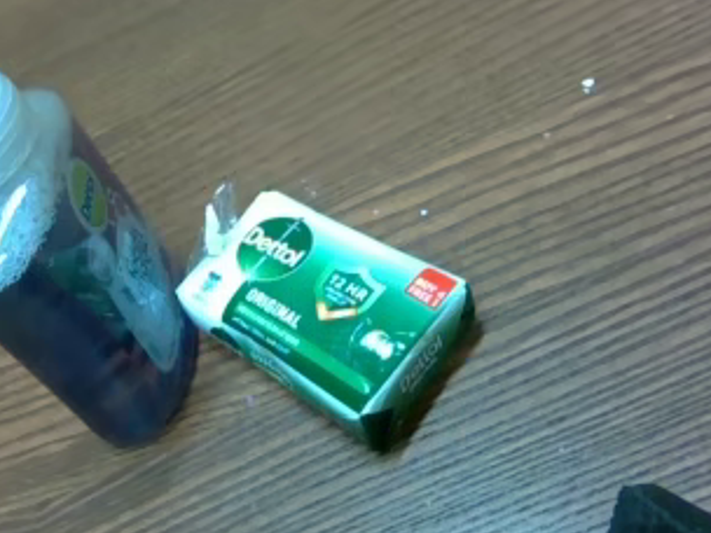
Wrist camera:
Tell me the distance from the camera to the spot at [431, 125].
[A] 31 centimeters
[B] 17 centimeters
[A]
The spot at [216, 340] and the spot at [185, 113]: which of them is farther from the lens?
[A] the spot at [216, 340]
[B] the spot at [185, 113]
[B]
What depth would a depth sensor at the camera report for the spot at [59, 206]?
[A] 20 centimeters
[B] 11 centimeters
[A]
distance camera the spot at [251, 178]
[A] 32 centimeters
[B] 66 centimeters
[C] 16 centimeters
[A]
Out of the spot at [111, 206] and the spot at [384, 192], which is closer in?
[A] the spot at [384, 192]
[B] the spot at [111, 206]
[B]
